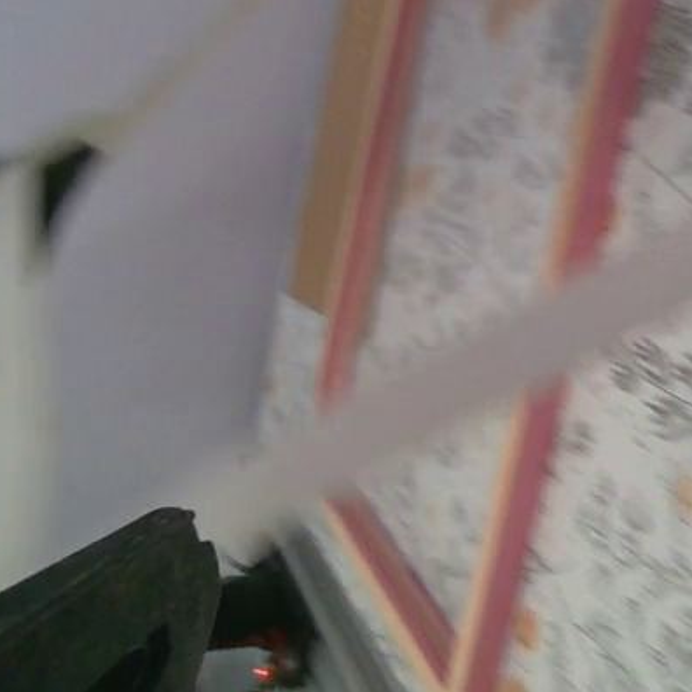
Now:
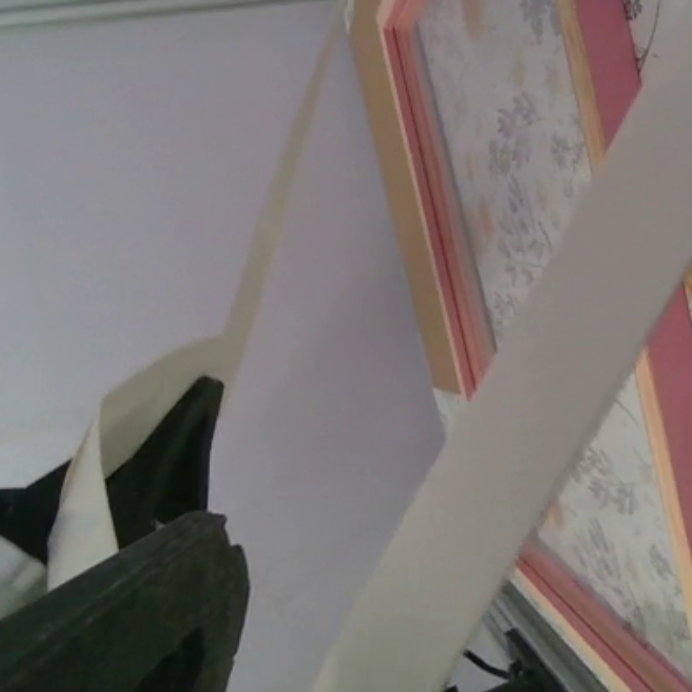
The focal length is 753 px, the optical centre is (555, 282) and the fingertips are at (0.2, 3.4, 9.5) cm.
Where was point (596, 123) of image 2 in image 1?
[573, 178]
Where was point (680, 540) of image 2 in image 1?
[498, 498]
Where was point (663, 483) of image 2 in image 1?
[503, 452]
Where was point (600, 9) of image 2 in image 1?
[615, 99]
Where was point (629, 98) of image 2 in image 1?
[608, 173]
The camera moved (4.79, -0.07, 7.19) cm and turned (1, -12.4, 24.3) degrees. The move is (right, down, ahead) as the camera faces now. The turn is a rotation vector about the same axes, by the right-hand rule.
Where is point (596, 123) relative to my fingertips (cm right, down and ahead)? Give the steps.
Match in image 1: (573, 178)
Lens distortion: small
With the camera's turn undone = (573, 178) rotated by (-1, 12.4, -24.3) degrees = (691, 156)
Disparity in x = 691 - 596 = 95 px
Pixels from centre = 691 - 555 = 136 px
Depth = (focal length × move right - pixels from centre × move ahead) / disparity = (753 × 4.79 - 136 × 7.19) / 95 = (3606.87 - 977.84) / 95 = 2629.03 / 95 = 27.7 cm
Right of the camera = (x - centre x) × depth / focal length = (596 - 555) × 27.7 / 753 = 1.5 cm
Down from the camera = (y - centre y) × depth / focal length = (123 - 282) × 27.7 / 753 = -5.8 cm
From the fingertips = (right, down, depth) - fingertips = (1.5, -5.8, 27.7) - (0.2, 3.4, 9.5) = (1.3, -9.2, 18.2) cm
Would the fingertips close on that exact spot? no
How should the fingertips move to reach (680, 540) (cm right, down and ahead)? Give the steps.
Match in image 1: (498, 498)
Lens distortion: small
With the camera's turn undone = (498, 498) rotated by (-1, 12.4, -24.3) degrees = (757, 486)
Disparity in x = 757 - 680 = 77 px
Pixels from centre = 757 - 555 = 202 px
Depth = (focal length × move right - pixels from centre × move ahead) / disparity = (753 × 4.79 - 202 × 7.19) / 77 = (3606.87 - 1452.38) / 77 = 2154.49 / 77 = 28.0 cm
Right of the camera = (x - centre x) × depth / focal length = (680 - 555) × 28.0 / 753 = 4.6 cm
Down from the camera = (y - centre y) × depth / focal length = (540 - 282) × 28.0 / 753 = 9.6 cm
From the fingertips = (right, down, depth) - fingertips = (4.6, 9.6, 28.0) - (0.2, 3.4, 9.5) = (4.4, 6.2, 18.5) cm
Would the fingertips close on that exact spot? no
